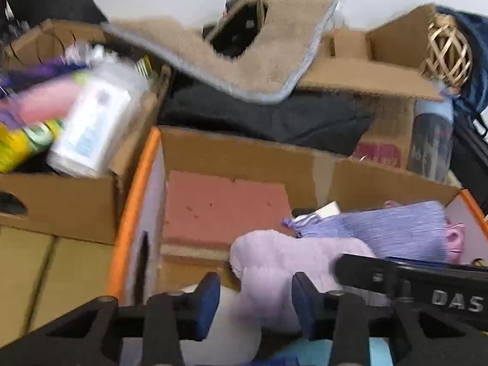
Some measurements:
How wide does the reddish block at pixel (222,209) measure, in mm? 88
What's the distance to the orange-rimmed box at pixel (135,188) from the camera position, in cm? 17.8
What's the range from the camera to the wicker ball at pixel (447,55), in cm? 57.5
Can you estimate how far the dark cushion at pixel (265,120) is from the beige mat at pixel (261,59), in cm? 11.1
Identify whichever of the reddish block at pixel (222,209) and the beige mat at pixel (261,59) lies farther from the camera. beige mat
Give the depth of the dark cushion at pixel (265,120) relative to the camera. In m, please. 0.285
